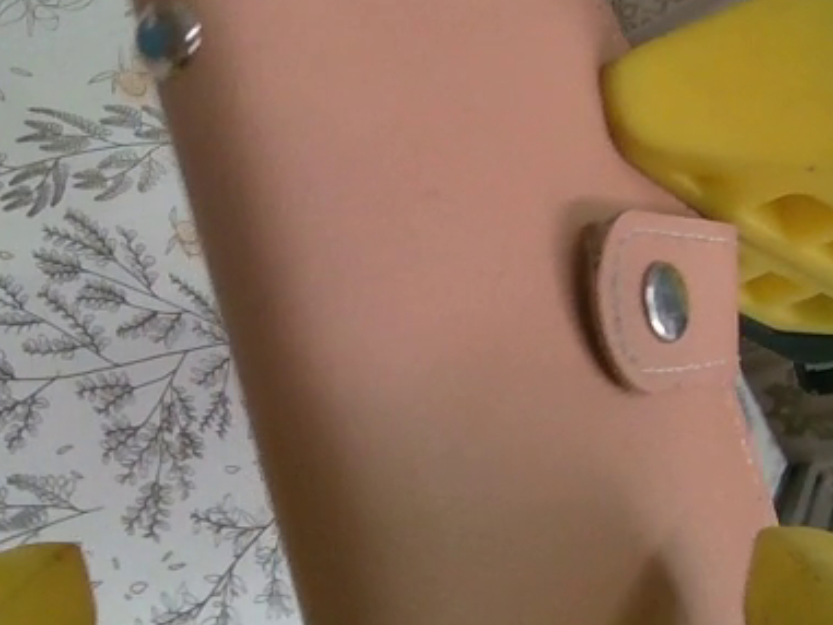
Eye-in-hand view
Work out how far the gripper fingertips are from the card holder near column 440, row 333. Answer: 3.1cm.
